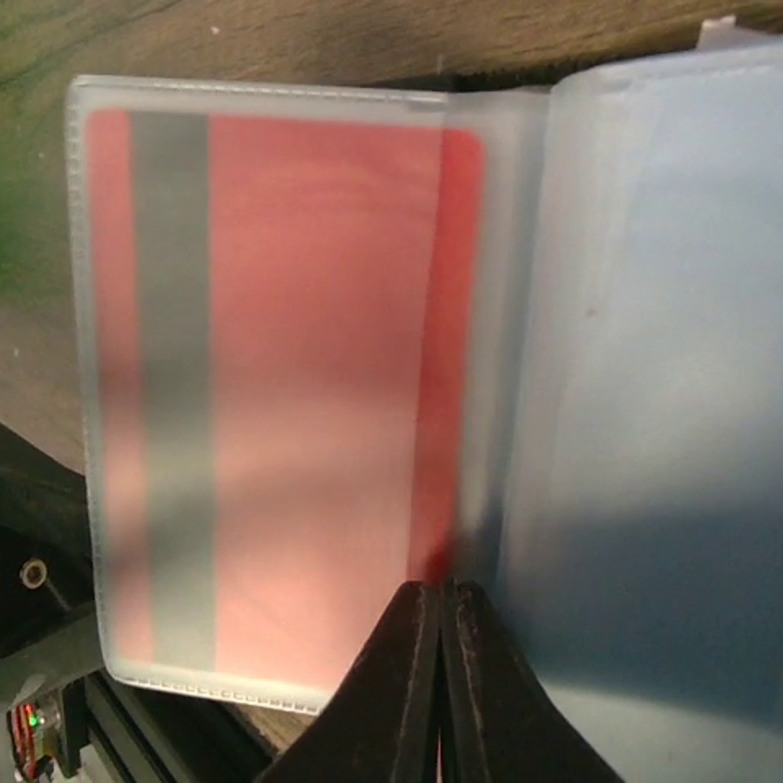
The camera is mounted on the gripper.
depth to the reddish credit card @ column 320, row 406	9.3cm
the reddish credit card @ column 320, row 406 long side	8.8cm
